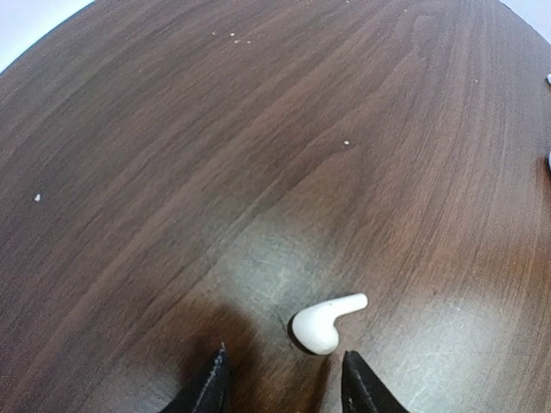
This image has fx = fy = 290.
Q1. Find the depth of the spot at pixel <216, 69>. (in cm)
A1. It's roughly 14.3cm from the lens.

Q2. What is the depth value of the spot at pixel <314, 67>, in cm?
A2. About 15.3cm.

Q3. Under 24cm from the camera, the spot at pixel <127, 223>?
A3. Yes

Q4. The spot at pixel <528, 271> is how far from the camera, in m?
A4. It's 0.128m away.

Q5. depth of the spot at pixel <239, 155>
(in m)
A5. Roughly 0.126m from the viewpoint.

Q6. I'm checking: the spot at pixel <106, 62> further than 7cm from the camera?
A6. Yes

